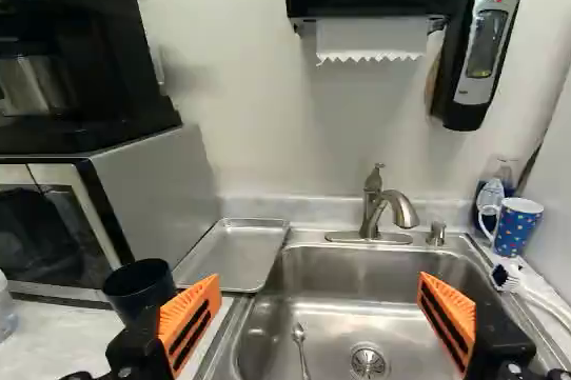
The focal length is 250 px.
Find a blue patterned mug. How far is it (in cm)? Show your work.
Location: (516, 225)
Edges: (493, 248), (518, 199)
Apparent span = √((518 - 493)² + (248 - 199)²) = 55 px
Actual span ≈ 13.0 cm
Distance from the camera = focal length · actual span / apparent span = 250 · 13.0 / 55 = 59.1 cm
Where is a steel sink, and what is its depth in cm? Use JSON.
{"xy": [329, 323], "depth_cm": 69.1}
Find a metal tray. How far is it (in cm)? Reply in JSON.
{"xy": [234, 253], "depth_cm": 65.7}
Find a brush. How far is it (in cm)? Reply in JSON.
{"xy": [560, 317], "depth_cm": 44.7}
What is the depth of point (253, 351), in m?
0.469
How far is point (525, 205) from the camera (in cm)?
57.0
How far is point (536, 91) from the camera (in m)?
0.557
